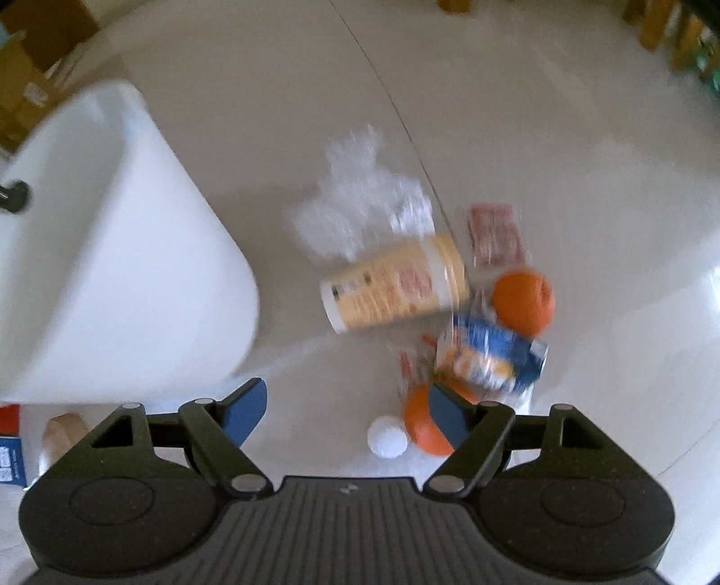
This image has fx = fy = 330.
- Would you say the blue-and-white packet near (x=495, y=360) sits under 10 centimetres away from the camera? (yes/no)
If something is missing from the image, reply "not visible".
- no
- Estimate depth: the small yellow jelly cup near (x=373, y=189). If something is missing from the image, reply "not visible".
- not visible
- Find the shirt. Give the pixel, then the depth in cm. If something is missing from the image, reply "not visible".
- not visible
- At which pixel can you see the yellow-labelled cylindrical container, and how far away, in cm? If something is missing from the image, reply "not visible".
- (x=396, y=288), 30.0 centimetres
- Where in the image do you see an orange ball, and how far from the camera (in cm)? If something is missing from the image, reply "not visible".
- (x=524, y=302), 29.8 centimetres
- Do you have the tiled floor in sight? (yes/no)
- yes
